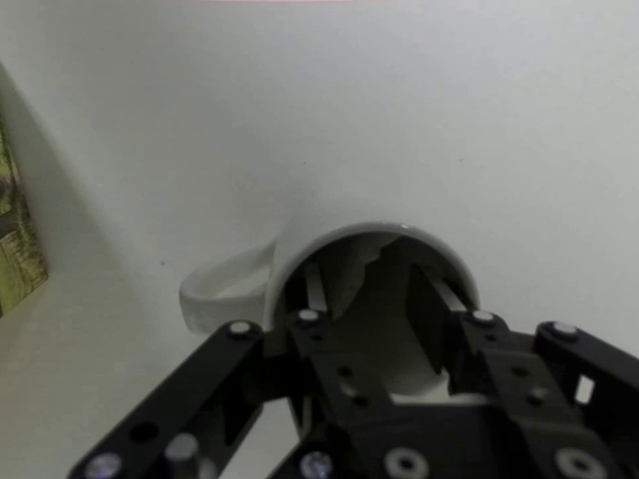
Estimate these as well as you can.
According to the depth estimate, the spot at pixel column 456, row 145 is 9.7 inches from the camera.
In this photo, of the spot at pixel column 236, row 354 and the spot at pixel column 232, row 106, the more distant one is the spot at pixel column 232, row 106.
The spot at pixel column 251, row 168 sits 9.6 inches from the camera.
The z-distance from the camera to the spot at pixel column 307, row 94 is 9.2 inches.
